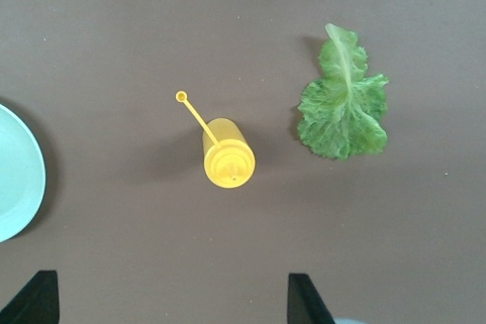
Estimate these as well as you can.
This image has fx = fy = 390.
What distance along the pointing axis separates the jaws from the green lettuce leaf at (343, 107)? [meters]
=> Looks like 0.321 m.
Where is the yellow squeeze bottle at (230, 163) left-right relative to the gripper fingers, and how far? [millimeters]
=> For the yellow squeeze bottle at (230, 163): 38 mm right.
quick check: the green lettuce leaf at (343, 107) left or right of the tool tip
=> Going by the photo, right.
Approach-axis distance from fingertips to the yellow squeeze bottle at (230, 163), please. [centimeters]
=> Approximately 19.4 cm.
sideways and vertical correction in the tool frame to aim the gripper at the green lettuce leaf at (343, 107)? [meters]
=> To line the gripper up with the green lettuce leaf at (343, 107) in its own frame, it should move 0.186 m right and 0.062 m up.
